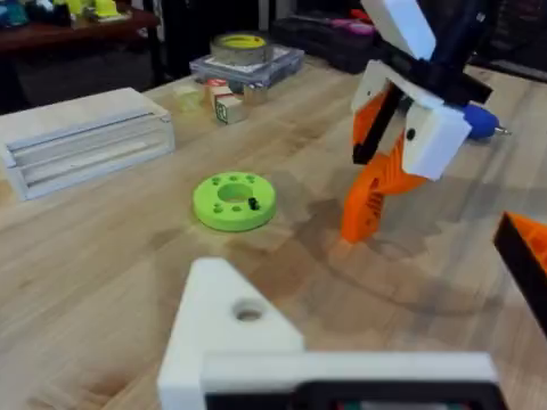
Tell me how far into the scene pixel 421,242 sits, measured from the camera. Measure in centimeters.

42.1

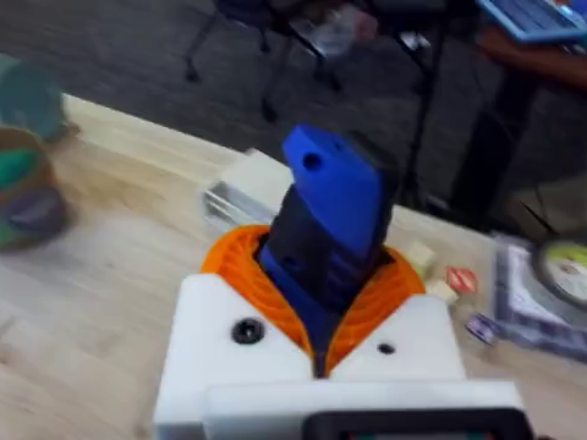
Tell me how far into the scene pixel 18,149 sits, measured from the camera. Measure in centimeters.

59.4

